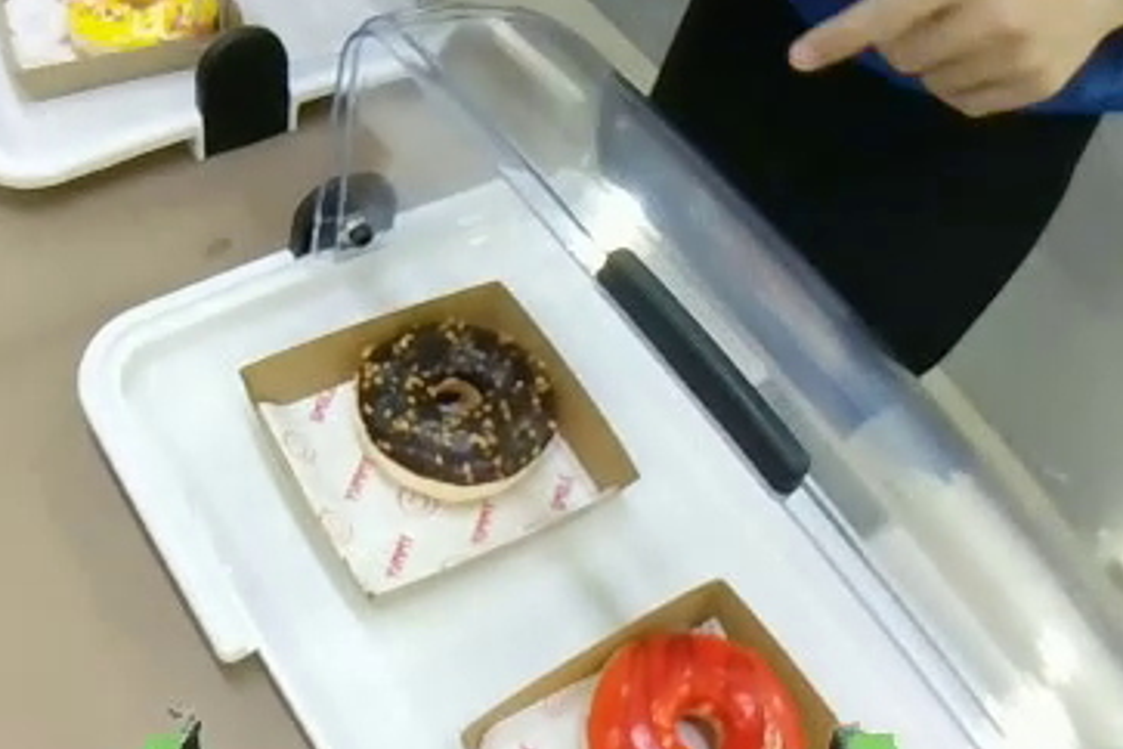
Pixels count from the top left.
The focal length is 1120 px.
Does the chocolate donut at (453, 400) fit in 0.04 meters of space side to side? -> no
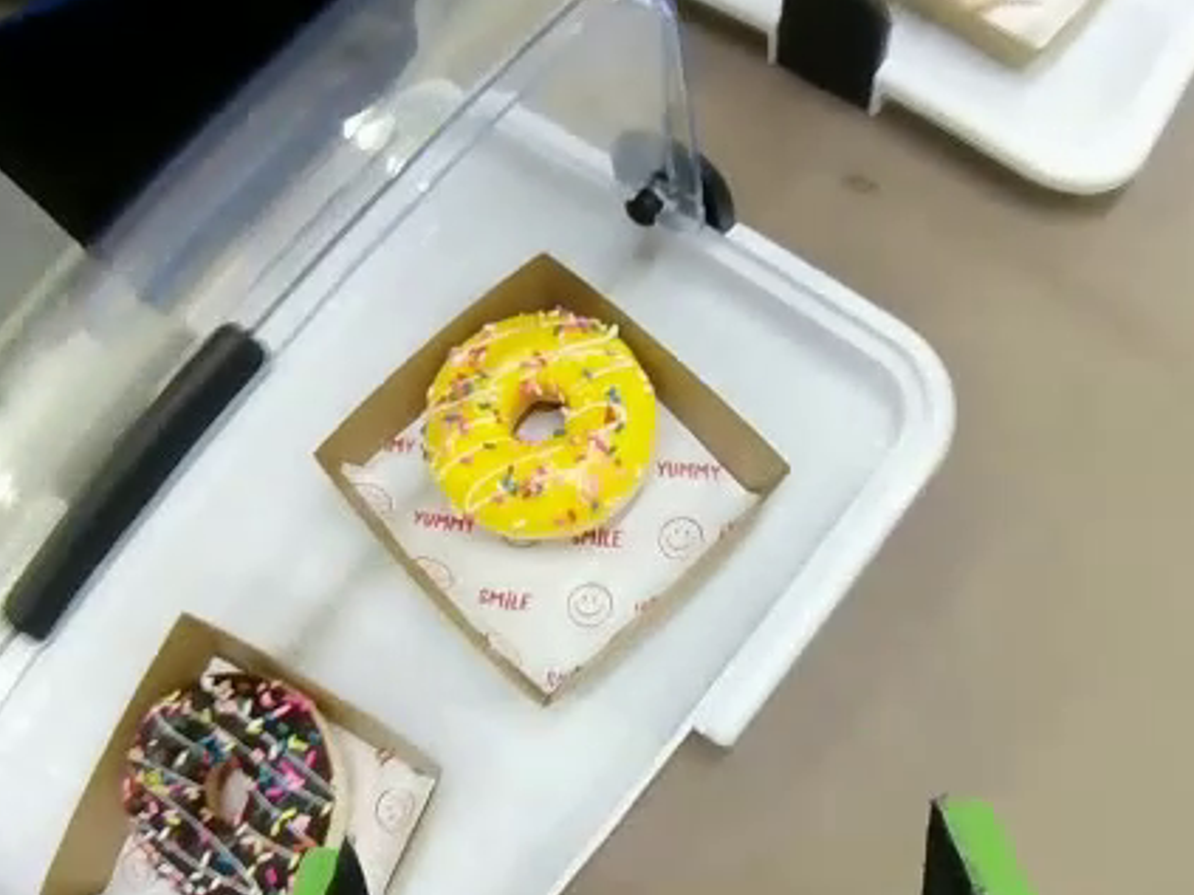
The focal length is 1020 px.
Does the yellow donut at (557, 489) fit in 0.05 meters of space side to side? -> no
